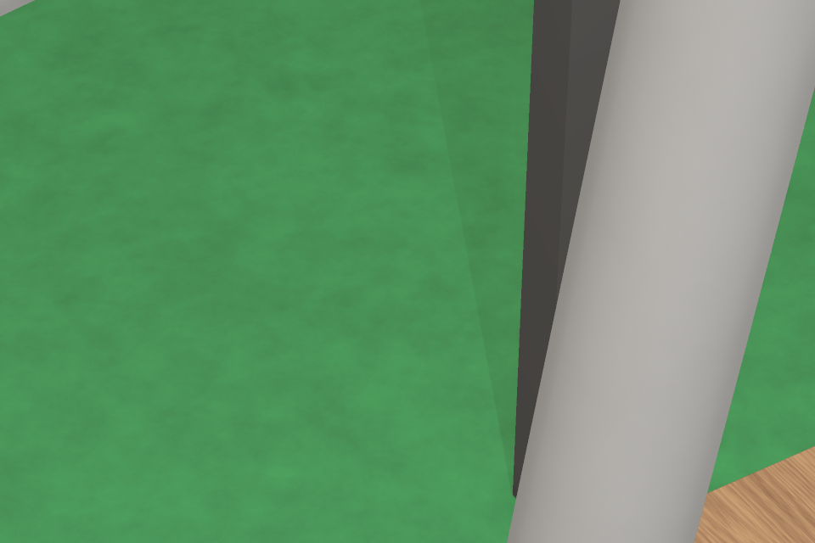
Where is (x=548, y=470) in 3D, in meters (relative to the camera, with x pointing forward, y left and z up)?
(1.218, -0.059, -0.084)

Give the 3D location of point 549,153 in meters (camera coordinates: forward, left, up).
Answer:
(2.627, -0.129, 0.107)

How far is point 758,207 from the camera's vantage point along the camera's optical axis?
1.12 metres

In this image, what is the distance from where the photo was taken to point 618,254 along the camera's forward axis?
1133 mm

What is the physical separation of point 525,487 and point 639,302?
0.14 metres

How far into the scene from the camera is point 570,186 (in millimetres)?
2632

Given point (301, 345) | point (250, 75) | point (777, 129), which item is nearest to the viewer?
point (777, 129)

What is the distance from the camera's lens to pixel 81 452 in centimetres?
298.0

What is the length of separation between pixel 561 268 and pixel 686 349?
1538 mm

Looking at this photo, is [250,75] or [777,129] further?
[250,75]

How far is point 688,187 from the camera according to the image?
3.617ft

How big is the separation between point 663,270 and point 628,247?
0.053ft

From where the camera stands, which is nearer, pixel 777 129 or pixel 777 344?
pixel 777 129

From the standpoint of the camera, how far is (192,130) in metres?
3.42

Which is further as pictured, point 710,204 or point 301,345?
point 301,345

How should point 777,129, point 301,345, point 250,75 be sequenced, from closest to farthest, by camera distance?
point 777,129 → point 301,345 → point 250,75

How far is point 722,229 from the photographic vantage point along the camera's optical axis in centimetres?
111.6

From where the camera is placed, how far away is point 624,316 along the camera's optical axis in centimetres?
114.8

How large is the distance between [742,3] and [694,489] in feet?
0.82

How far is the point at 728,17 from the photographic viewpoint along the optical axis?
3.459ft

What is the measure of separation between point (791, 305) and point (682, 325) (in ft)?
6.75

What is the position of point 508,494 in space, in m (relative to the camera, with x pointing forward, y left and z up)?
(2.937, -0.102, -0.226)

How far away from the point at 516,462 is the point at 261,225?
531mm
